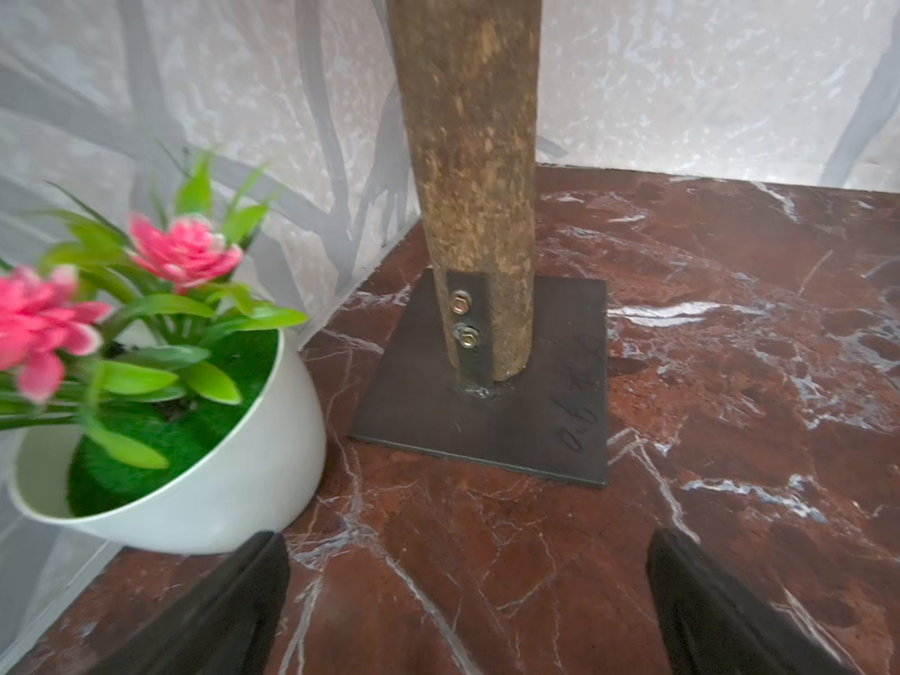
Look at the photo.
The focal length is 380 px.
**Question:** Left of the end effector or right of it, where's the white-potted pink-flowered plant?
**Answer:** Left

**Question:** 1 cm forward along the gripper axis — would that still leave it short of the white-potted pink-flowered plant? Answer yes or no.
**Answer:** Yes

